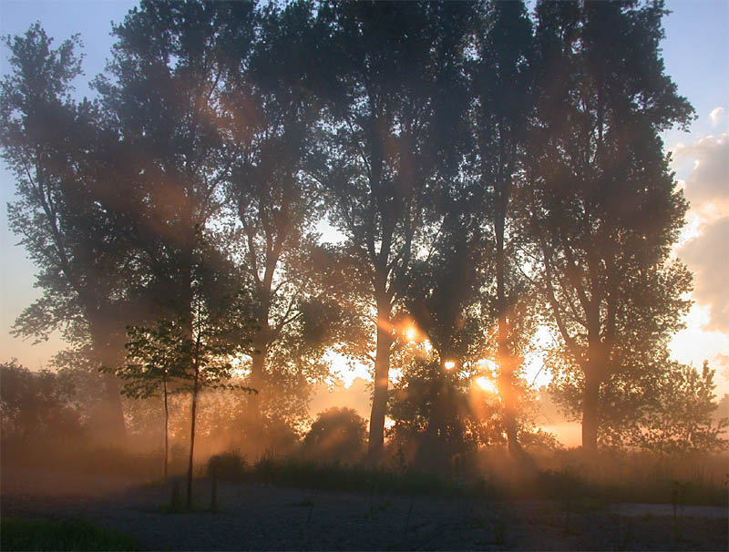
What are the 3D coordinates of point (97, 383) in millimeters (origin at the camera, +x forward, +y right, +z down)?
(33094, -14741, 5922)

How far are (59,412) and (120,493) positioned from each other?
1025 centimetres

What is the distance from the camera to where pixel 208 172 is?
28344 millimetres

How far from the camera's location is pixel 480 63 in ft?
89.9

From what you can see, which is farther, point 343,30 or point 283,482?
point 343,30

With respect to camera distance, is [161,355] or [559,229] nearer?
[161,355]

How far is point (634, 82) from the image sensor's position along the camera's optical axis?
2562cm

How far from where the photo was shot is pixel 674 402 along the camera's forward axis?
25.1 m

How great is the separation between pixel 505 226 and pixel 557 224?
310cm

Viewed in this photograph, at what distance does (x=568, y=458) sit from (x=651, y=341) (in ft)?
20.6

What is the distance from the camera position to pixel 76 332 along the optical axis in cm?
2967

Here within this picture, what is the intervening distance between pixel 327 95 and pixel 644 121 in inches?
535

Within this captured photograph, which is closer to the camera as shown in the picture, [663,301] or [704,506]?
[704,506]

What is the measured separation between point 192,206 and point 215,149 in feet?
10.0

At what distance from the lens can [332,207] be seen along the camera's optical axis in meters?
27.2

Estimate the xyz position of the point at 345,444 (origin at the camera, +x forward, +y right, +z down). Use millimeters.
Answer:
(27031, -844, 7636)

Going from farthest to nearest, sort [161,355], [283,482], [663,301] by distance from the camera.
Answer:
[663,301] → [283,482] → [161,355]

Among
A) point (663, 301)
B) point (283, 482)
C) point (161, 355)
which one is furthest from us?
point (663, 301)

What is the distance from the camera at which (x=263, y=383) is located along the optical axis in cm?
2698

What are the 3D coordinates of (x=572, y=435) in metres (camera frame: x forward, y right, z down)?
(28.67, 9.98, 7.66)

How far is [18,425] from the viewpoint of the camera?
82.5 ft

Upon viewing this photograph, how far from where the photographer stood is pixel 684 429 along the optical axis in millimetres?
24891

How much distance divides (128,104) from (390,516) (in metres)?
21.5
